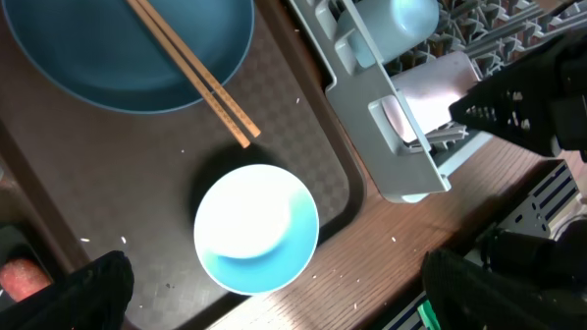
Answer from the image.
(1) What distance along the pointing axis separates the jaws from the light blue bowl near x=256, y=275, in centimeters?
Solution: 16.4 centimeters.
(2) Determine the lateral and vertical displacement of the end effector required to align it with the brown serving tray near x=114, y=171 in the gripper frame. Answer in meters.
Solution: Shift 0.154 meters to the left and 0.077 meters down.
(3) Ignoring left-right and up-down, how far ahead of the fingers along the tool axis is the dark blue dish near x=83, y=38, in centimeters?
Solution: That'd be 24.7 centimeters.
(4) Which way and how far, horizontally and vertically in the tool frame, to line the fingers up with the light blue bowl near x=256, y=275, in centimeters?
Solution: The alignment correction needed for the light blue bowl near x=256, y=275 in gripper coordinates is 1.8 centimeters to the left and 17.9 centimeters down.
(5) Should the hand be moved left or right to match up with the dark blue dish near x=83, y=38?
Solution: Easy: left.
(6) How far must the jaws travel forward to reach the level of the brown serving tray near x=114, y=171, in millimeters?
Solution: Still 196 millimeters.
